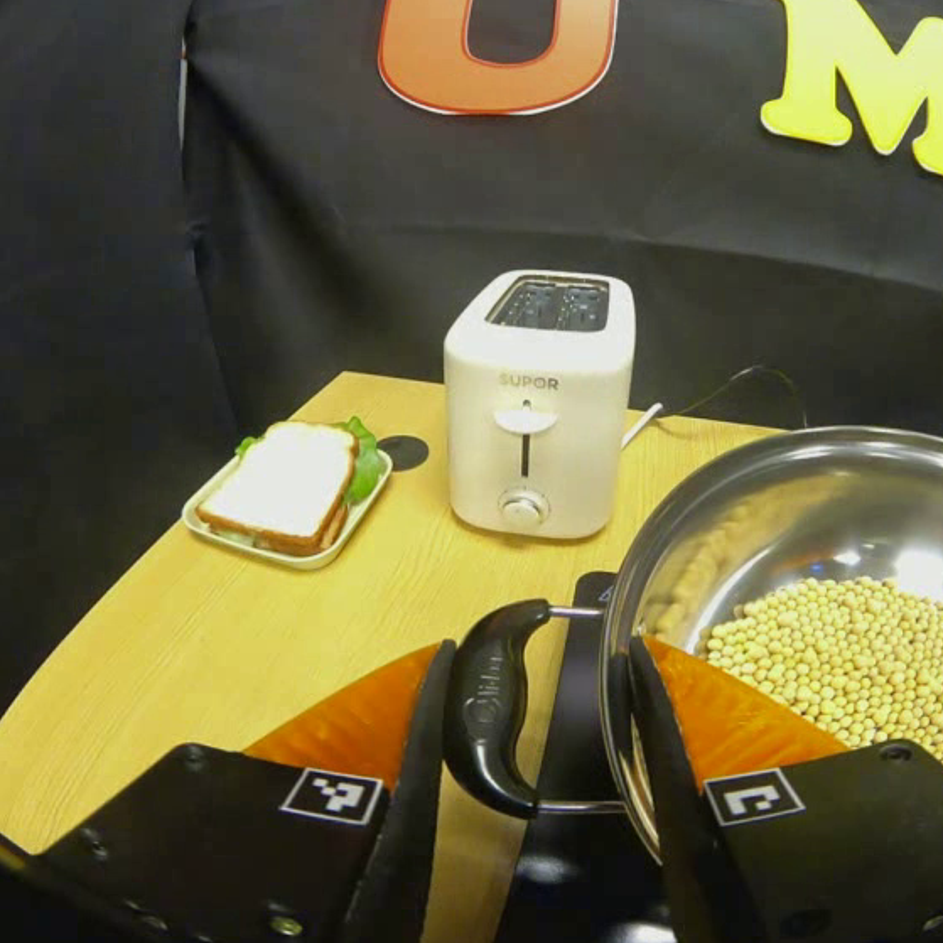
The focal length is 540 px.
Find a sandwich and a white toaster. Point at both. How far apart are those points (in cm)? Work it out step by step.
Sandwich: pixel (274, 508), depth: about 40.5 cm
White toaster: pixel (552, 415), depth: about 37.3 cm
Gap in the image plane: about 25.0 cm
Depth gap = 40.5 - 37.3 = 3.2 cm
Straight-line distance = sqrt(gap in the image plane^2 + depth gap^2) = sqrt(25.0^2 + 3.2^2) = 25.2 cm
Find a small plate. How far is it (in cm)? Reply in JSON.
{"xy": [319, 559], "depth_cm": 38.9}
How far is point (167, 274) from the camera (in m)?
0.548
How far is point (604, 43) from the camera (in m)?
0.470
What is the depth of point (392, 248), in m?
0.624
